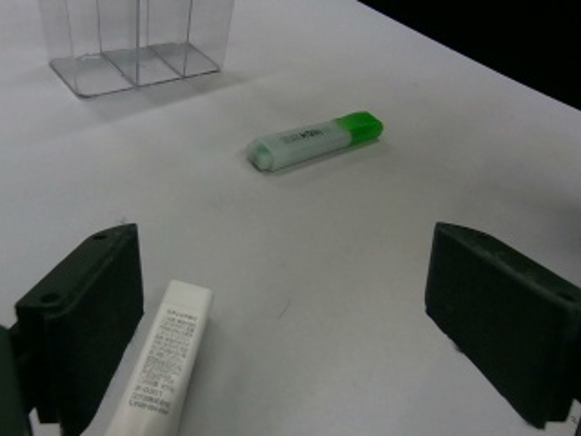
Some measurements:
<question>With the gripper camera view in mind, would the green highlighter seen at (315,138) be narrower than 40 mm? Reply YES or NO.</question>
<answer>YES.</answer>
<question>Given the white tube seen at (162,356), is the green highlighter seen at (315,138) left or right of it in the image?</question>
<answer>Right.</answer>
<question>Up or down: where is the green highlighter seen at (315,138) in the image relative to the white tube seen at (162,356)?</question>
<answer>Up.</answer>
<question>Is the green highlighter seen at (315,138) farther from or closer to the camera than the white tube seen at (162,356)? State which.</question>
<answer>Farther.</answer>
